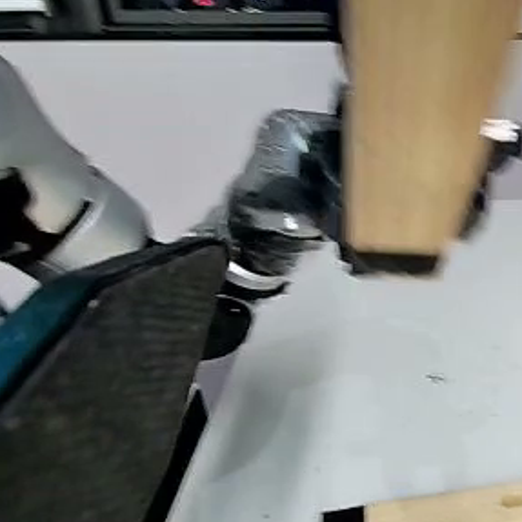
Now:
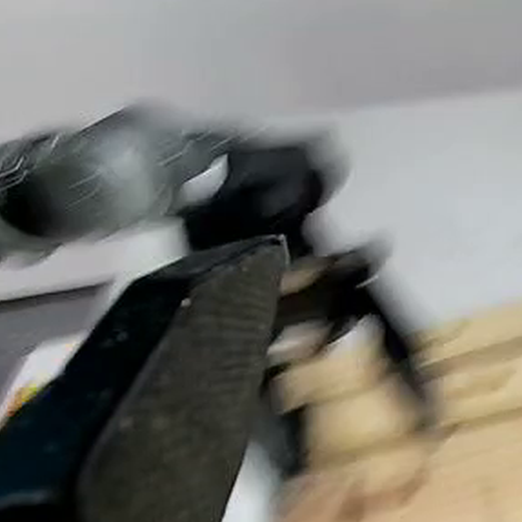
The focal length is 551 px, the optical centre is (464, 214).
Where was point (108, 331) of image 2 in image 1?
on the gripper
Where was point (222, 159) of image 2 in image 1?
moved
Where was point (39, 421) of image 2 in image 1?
on the gripper
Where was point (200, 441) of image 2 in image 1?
on the gripper
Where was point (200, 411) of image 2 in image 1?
on the gripper
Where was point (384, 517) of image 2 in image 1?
out of view
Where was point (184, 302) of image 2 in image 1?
on the gripper
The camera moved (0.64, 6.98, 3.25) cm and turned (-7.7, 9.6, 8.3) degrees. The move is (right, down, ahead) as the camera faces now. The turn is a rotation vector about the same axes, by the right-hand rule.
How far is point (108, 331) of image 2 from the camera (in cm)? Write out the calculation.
In image 1: it moves with the camera, so can't triangulate
Estimated depth ≈ 6.5 cm
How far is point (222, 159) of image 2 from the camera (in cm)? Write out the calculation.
In image 1: it moved, so can't triangulate
Estimated depth ≈ 25.5 cm
